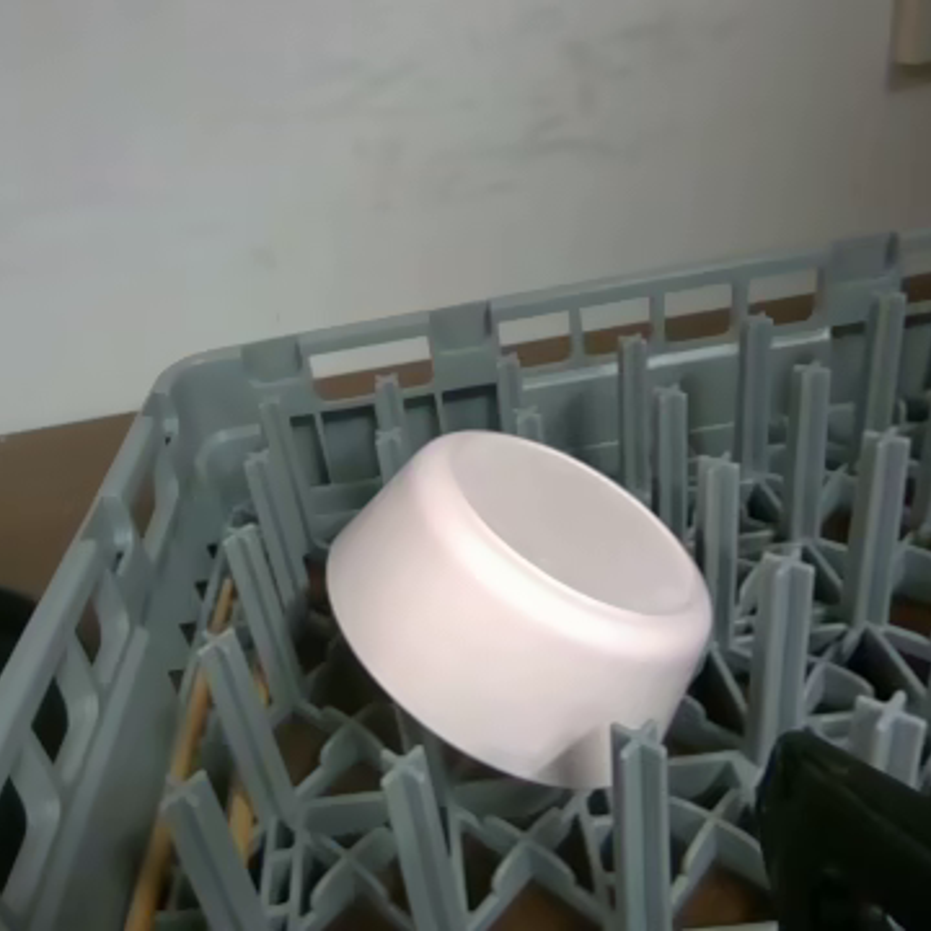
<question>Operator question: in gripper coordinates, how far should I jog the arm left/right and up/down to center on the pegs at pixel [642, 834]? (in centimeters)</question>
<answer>Right: 6.8 centimeters; down: 8.5 centimeters</answer>
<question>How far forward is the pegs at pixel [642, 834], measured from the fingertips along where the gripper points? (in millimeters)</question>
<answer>Roughly 67 millimeters</answer>
